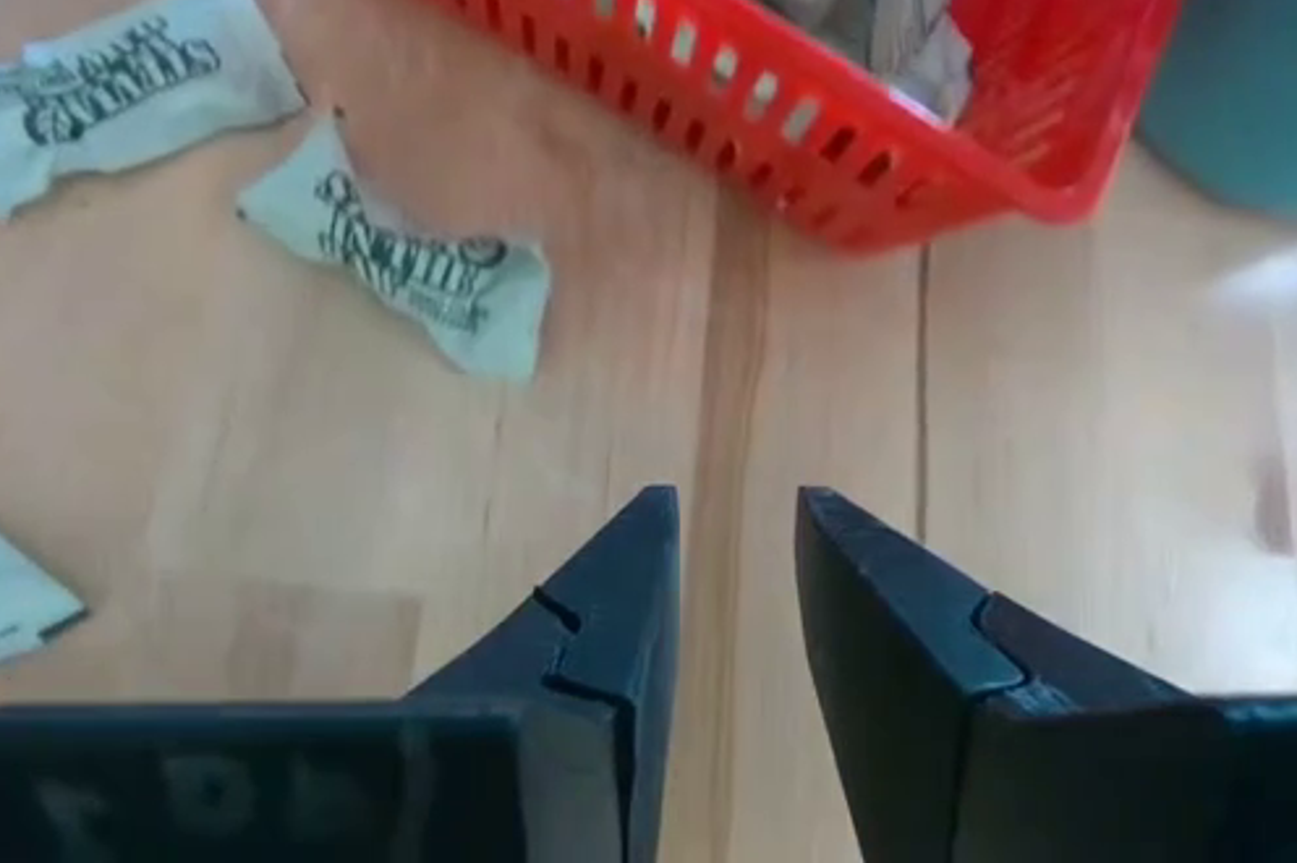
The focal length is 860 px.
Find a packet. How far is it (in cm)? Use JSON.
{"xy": [166, 77], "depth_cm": 14.3}
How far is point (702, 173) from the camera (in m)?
0.170
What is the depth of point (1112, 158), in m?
0.120
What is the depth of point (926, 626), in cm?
7.1
